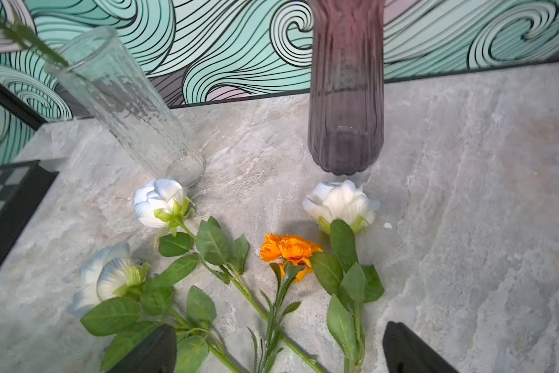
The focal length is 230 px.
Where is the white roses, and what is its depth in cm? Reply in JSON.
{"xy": [341, 204], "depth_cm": 25.1}
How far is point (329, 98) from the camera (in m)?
0.253
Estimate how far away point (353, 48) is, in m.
0.208
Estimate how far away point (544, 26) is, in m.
0.345
